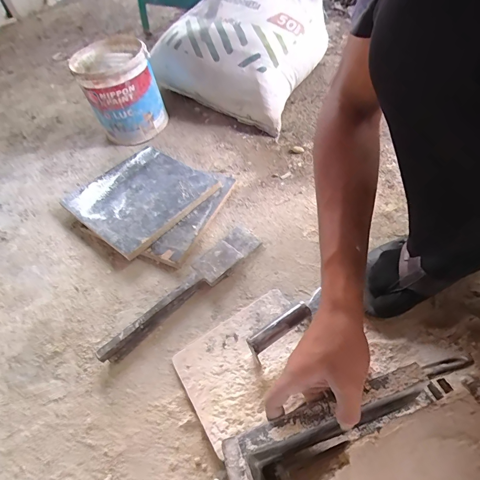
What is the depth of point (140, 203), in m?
0.685
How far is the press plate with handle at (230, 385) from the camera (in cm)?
46.0
